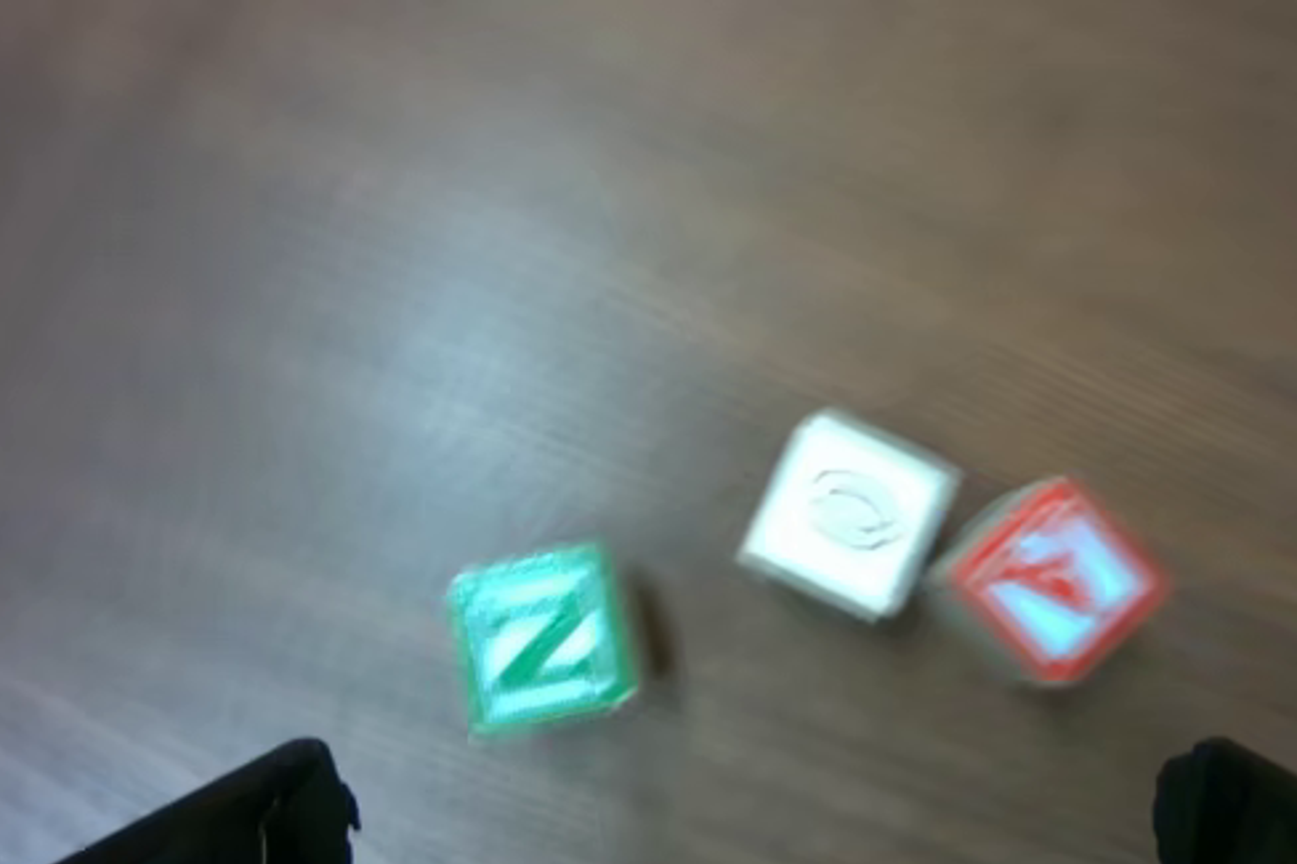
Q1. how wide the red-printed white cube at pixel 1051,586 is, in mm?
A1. 33 mm

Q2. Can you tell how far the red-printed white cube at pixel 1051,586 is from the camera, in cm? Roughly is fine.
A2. 16 cm

